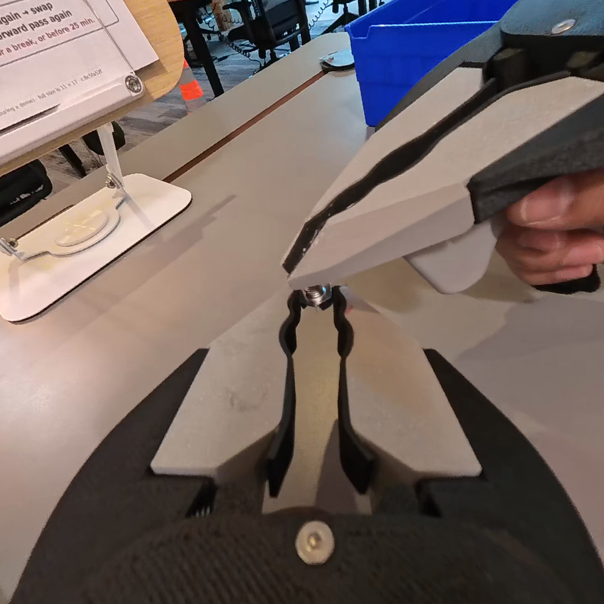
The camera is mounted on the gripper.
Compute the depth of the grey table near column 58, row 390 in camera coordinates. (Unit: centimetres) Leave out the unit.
25.3

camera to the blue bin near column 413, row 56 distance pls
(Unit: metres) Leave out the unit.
0.325

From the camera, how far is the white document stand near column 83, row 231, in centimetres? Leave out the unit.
38.5

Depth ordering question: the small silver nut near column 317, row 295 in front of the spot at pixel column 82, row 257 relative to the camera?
yes

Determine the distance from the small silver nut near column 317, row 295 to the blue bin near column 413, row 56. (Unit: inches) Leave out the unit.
12.8

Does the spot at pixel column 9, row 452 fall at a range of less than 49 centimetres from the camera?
yes

